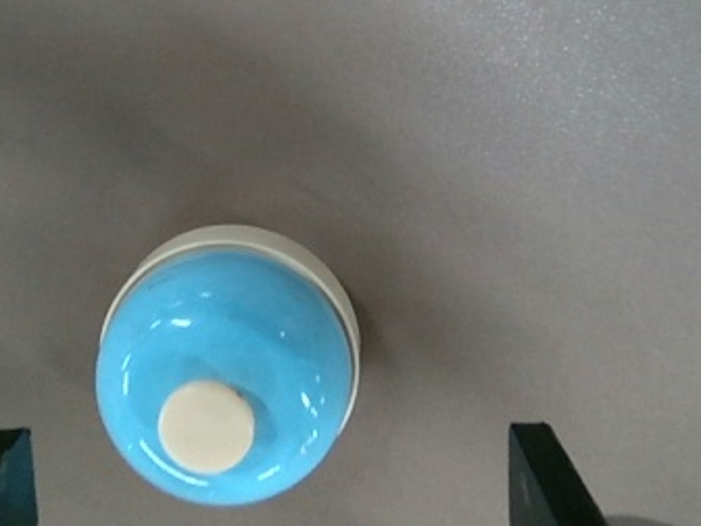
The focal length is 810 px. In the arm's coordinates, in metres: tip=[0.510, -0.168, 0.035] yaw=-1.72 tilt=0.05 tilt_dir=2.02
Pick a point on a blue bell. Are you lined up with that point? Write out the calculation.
Blue bell: pixel (218, 364)
Going straight down, the gripper lands at: (272, 427)
Error right in the picture ≈ -0.011 m
Error up in the picture ≈ 0.013 m
Picture right, in the arm's axes = (cos(yaw), sin(yaw)) = (cos(-1.72), sin(-1.72)) = (-0.149, -0.989)
Picture up, in the arm's axes = (-sin(yaw), cos(yaw)) = (0.989, -0.149)
Move = error right · picture right + error up · picture up = -0.011 · (-0.149, -0.989) + 0.013 · (0.989, -0.149) = (0.014, 0.009) m
Goal = tip + move = (0.510, -0.168) + (0.014, 0.009) = (0.524, -0.159) m
Length of the move = √(0.014² + 0.009²) = 0.017 m
Lined up (within 0.02 m)? 0.017 < 0.02, so yes
